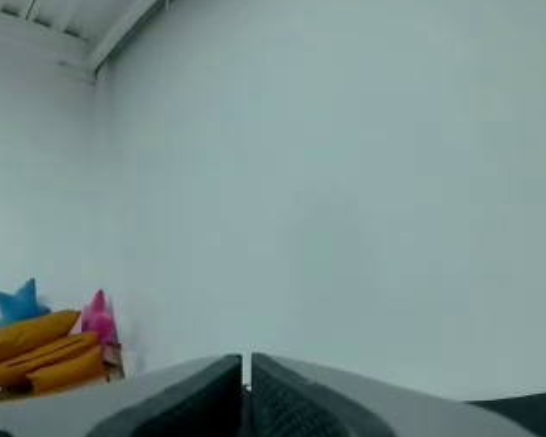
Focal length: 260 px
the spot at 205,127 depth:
42.5 inches
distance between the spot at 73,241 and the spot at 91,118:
34.3 inches
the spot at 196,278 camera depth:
42.4 inches
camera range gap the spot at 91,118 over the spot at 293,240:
25.7 inches
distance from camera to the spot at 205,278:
41.4 inches
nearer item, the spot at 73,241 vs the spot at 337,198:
the spot at 337,198
